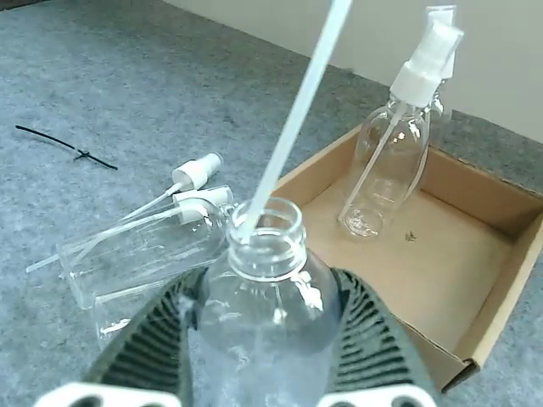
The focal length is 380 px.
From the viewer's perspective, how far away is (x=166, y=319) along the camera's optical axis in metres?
0.10

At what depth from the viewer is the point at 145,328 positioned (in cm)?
9.2

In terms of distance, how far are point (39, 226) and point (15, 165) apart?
0.08 m

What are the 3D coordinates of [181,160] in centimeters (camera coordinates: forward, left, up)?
(33.2, 8.6, 3.8)

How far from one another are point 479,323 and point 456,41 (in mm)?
154

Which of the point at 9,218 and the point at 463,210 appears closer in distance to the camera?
the point at 9,218

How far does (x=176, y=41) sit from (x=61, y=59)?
14.0 cm

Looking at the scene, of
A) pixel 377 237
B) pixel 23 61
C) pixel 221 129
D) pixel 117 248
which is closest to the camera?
pixel 117 248

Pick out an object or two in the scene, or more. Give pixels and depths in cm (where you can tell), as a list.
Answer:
- cardboard box [509,281]: 22.1 cm
- clear bottle [259,326]
- table [103,76]: 42.7 cm
- capped bottle [386,162]: 24.0 cm

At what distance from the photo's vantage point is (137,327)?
9.1 centimetres

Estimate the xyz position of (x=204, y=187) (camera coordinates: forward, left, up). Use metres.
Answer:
(0.308, 0.062, 0.013)

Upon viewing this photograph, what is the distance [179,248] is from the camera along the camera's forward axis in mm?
262

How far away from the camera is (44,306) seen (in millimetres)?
224

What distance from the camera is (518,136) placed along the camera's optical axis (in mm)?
404

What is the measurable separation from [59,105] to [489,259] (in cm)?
40.6

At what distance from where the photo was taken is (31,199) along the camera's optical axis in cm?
28.5

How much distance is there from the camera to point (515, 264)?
0.778ft

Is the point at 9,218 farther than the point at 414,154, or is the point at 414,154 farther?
the point at 9,218
